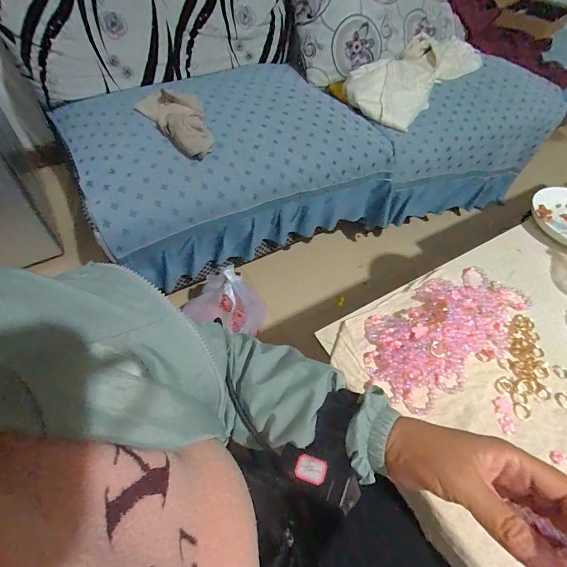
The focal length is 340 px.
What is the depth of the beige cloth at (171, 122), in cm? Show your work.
Edges: (150, 94), (210, 152)
Physical size ≈ 22.0 cm
Size in pixels = √((210 − 150)² + (152 − 94)²) = 83 px
Distance from the camera = focal length × physical size / size in pixels = 340 × 22.0 / 83 = 90.1 cm
